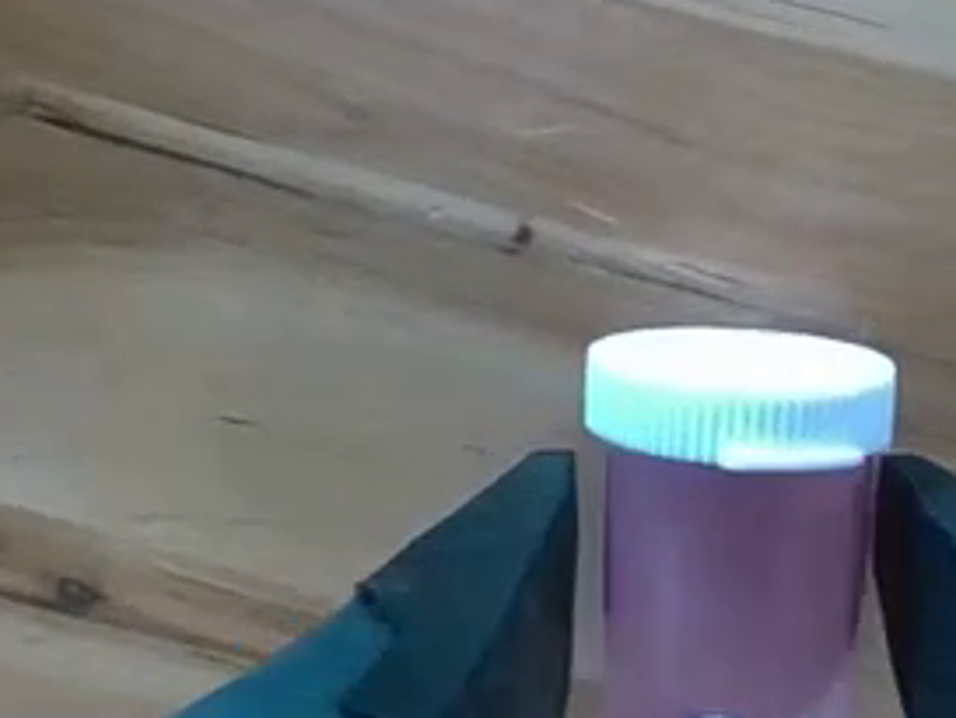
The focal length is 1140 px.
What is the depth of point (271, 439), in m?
0.119
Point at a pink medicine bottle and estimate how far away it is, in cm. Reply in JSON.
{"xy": [740, 418], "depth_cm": 9.5}
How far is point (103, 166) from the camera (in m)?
0.117
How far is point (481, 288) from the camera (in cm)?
11.6
